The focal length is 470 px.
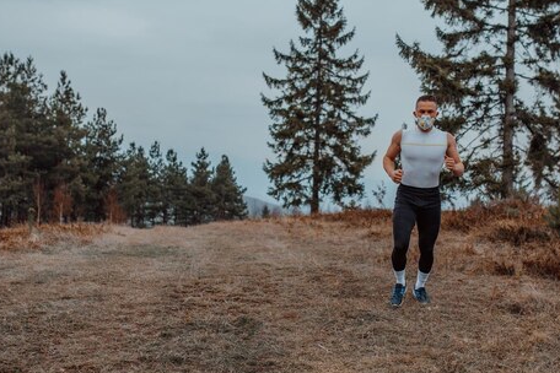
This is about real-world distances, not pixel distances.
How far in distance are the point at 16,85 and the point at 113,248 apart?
3004 cm

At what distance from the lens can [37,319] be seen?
16.1 ft

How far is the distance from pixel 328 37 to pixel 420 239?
21766 millimetres

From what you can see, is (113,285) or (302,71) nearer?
(113,285)

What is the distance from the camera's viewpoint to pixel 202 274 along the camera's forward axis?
738 cm

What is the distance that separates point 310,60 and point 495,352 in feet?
75.1

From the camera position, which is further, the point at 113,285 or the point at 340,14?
the point at 340,14

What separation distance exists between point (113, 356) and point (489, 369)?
10.0 feet

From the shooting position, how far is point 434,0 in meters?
14.8

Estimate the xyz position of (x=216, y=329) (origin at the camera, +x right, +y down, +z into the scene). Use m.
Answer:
(-0.63, 1.42, 4.67)

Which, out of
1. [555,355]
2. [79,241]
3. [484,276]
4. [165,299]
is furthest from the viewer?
[79,241]

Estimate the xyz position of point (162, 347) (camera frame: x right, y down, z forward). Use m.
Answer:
(-1.03, 1.42, 4.13)

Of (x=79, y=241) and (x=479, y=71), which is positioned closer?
(x=79, y=241)

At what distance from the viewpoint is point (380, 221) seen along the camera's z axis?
13.9 meters

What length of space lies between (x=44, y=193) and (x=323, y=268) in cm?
3059

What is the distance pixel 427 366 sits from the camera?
375 centimetres

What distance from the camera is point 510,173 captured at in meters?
14.2

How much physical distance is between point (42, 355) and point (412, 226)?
402cm

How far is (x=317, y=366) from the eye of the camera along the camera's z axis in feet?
12.3

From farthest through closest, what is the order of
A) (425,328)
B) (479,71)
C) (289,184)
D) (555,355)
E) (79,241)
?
(289,184) > (479,71) > (79,241) > (425,328) > (555,355)

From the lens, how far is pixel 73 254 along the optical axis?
974cm

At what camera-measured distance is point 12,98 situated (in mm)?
35274

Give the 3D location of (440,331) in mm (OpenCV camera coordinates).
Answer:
(1599, 1452, 4609)
